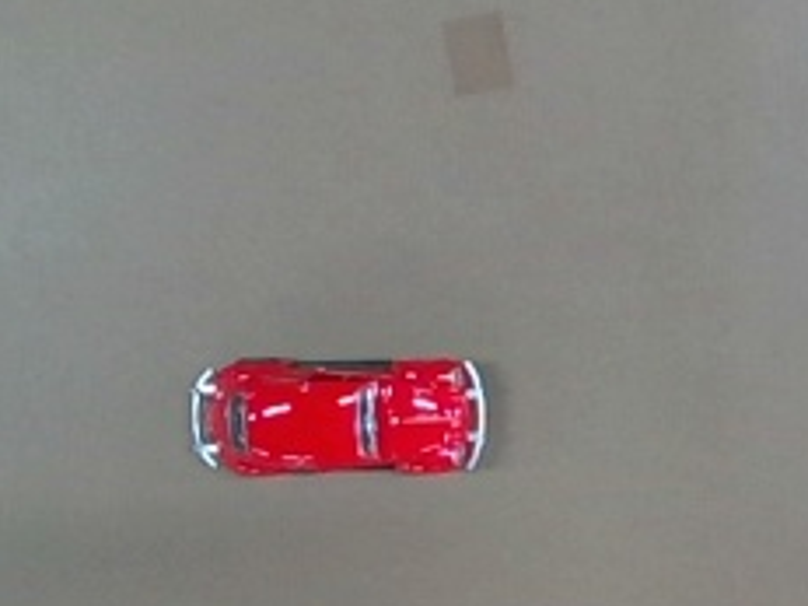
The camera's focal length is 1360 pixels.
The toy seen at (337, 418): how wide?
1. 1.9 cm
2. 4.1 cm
2. 4.1 cm
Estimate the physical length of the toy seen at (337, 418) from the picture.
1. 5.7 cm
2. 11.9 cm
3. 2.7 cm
2. 11.9 cm
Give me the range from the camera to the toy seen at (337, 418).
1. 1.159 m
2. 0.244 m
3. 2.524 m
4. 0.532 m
4. 0.532 m
